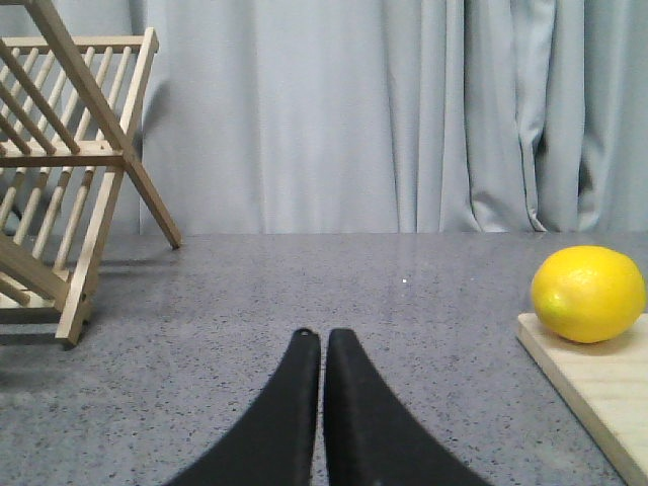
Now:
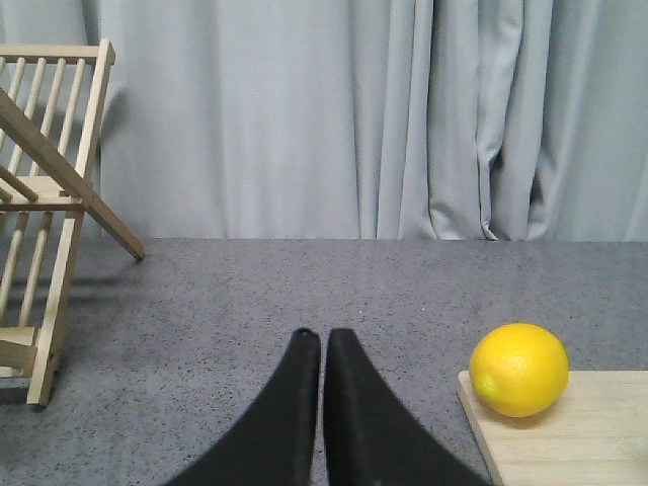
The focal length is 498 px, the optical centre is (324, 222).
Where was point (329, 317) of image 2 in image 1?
[371, 284]
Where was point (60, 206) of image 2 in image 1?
[101, 158]
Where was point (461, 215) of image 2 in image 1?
[505, 204]
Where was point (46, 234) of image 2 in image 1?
[86, 191]
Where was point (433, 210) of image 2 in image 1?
[476, 201]
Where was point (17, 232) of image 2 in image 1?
[58, 188]
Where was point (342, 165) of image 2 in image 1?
[379, 154]
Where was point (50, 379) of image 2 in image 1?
[80, 322]
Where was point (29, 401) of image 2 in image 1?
[58, 336]
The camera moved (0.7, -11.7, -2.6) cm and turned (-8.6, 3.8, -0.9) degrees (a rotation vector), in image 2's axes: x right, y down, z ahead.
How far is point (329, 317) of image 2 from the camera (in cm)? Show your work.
Same point in image 1: (371, 284)
Lens distortion: small
Corrected for the turn = (371, 284) rotated by (8.6, -3.8, 0.9) degrees = (337, 209)
Disparity in y = 209 − 317 = -108 px
Pixels from centre = 209 − 222 = -13 px
Depth = (focal length × move down − pixels from centre × move ahead) / disparity = (498 × (-11.7) − (-13) × (-2.6)) / (-108) = (-5826.6 − 33.8) / (-108) = -5860.4 / (-108) = 54.3 cm
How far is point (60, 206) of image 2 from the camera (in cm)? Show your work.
Same point in image 1: (101, 158)
Lens distortion: small
Corrected for the turn = (101, 158) rotated by (8.6, -3.8, 0.9) degrees = (54, 72)
Disparity in y = 72 − 206 = -134 px
Pixels from centre = 72 − 222 = -150 px
Depth = (focal length × move down − pixels from centre × move ahead) / disparity = (498 × (-11.7) − (-150) × (-2.6)) / (-134) = (-5826.6 − 390) / (-134) = -6216.6 / (-134) = 46.4 cm
